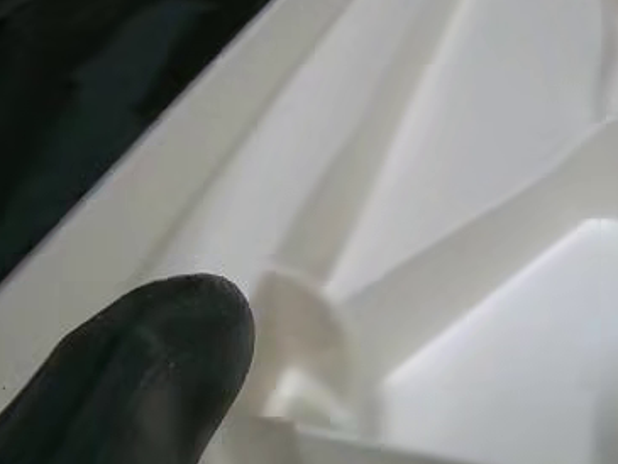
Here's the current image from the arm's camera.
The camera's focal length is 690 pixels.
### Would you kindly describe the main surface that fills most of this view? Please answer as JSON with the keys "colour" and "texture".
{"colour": "white", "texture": "smooth with raised ridges"}

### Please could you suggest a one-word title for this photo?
Ridges

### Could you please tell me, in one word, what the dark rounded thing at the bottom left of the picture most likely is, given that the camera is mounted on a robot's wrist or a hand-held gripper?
Finger

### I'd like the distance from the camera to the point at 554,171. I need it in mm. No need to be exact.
I'd say 157 mm.

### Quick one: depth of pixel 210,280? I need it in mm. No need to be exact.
Its depth is about 99 mm.

